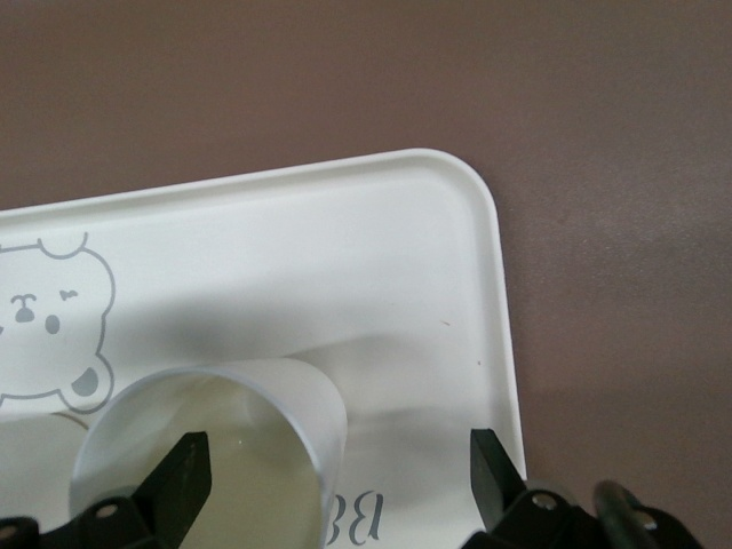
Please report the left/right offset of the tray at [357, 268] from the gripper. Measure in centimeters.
0.6 centimetres to the right
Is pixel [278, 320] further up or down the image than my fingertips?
up
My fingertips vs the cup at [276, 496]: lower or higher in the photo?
higher
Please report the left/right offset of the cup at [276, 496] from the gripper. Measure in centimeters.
2.9 centimetres to the left
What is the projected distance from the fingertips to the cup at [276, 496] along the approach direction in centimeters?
2.3 centimetres
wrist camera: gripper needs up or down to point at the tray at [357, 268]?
up
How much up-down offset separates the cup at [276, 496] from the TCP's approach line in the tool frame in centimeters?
3.9 centimetres down
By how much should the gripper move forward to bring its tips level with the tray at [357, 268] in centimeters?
4.5 centimetres
